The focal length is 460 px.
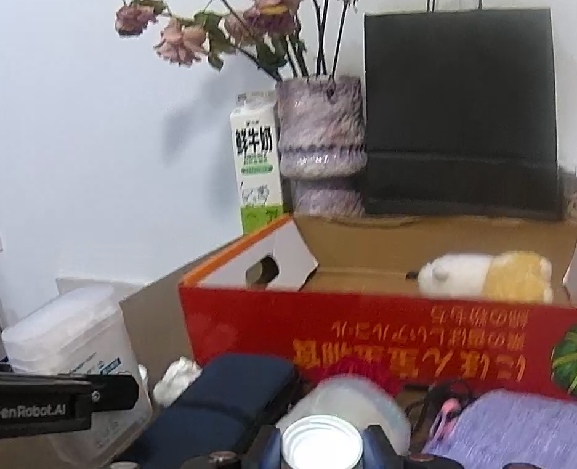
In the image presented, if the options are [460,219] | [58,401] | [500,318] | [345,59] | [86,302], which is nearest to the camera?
[58,401]

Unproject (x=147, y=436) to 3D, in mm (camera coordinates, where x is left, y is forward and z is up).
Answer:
(81, 230, -109)

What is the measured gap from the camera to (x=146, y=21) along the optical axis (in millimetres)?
648

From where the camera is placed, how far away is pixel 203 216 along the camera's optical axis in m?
0.930

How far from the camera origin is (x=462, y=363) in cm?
26.2

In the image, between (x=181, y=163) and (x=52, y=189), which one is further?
(x=52, y=189)

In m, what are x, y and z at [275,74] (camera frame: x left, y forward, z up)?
(0.022, 0.657, 0.240)

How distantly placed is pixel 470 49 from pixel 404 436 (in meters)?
0.502

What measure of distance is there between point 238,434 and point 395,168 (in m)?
0.460

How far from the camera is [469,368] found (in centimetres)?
26.1

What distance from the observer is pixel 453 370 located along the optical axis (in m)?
0.265

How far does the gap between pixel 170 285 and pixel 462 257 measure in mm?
355

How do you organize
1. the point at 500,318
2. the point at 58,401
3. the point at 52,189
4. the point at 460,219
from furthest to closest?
the point at 52,189 > the point at 460,219 > the point at 500,318 > the point at 58,401

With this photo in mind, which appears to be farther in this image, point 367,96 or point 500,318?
point 367,96

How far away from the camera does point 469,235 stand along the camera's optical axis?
1.499 ft

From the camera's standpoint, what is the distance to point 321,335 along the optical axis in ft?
0.957

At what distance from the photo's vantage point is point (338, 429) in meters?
0.139

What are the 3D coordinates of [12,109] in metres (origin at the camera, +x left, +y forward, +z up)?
(0.832, 1.177, 0.420)

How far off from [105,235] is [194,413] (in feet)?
3.130

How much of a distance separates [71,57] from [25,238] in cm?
60.9

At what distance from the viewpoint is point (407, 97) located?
0.575 m

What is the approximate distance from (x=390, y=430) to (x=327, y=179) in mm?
497

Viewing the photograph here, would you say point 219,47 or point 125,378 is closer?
point 125,378
